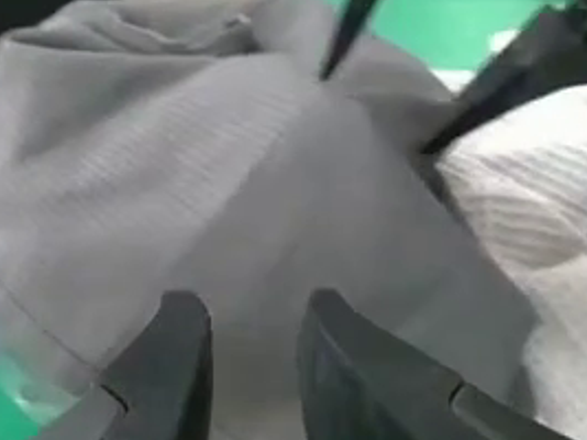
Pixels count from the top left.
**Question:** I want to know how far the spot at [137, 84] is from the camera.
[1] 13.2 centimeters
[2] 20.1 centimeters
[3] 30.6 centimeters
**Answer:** [3] 30.6 centimeters

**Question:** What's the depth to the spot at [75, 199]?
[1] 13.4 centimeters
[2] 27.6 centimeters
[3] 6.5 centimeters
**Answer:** [2] 27.6 centimeters

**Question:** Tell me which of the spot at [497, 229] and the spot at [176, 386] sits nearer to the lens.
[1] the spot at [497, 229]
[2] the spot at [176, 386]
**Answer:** [2] the spot at [176, 386]

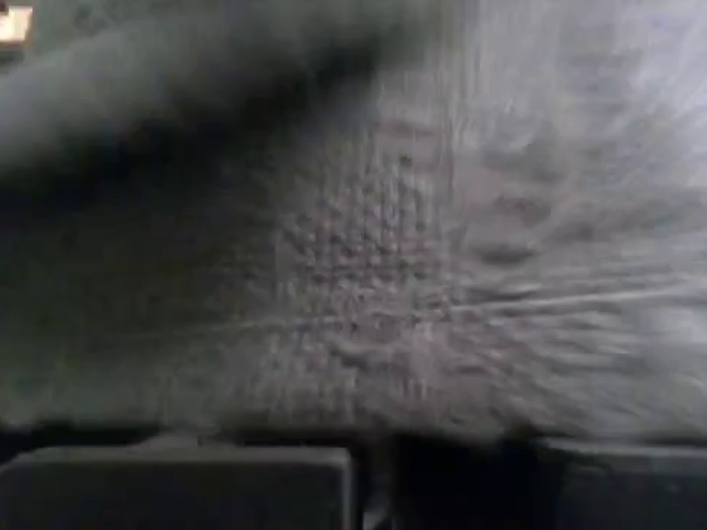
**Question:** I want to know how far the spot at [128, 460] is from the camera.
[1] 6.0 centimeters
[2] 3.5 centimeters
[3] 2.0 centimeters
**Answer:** [2] 3.5 centimeters

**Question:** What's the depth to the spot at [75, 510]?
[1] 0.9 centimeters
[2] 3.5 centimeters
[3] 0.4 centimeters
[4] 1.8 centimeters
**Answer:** [2] 3.5 centimeters

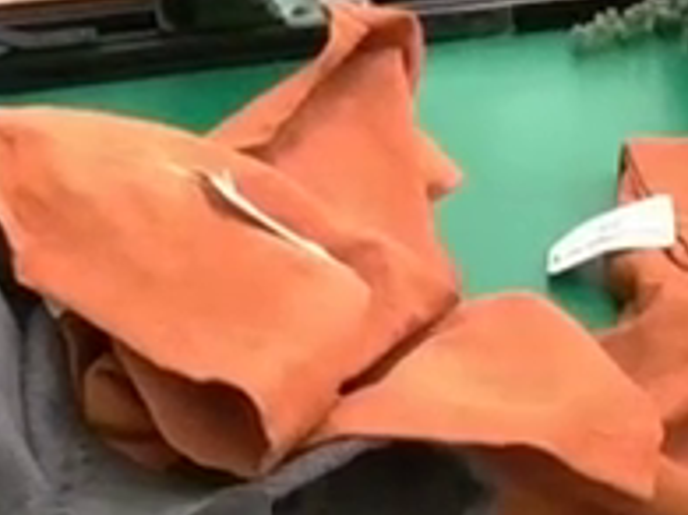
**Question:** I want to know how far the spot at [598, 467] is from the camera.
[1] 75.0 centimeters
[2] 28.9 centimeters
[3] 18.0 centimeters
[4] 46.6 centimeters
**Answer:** [2] 28.9 centimeters

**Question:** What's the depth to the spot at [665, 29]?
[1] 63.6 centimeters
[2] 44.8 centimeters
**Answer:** [1] 63.6 centimeters

